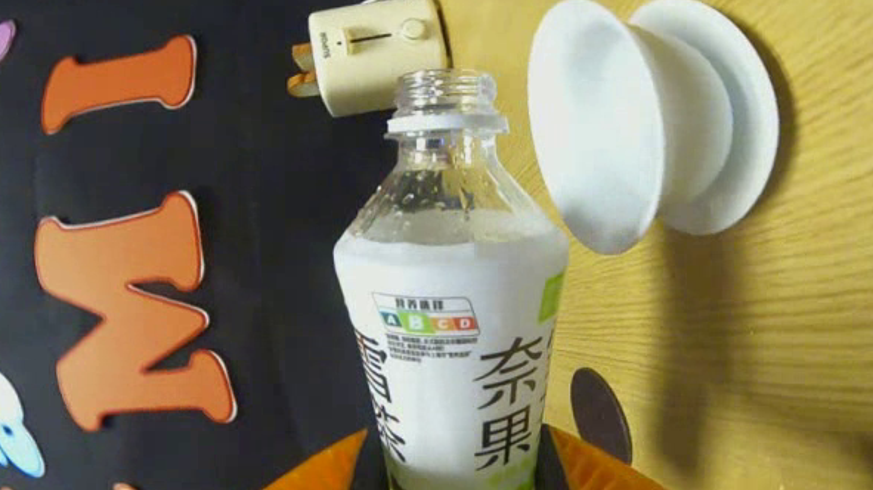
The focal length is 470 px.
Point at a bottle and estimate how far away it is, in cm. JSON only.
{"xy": [454, 250], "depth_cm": 8.9}
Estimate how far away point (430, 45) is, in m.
0.477
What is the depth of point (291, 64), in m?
0.664
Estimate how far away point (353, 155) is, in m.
0.672
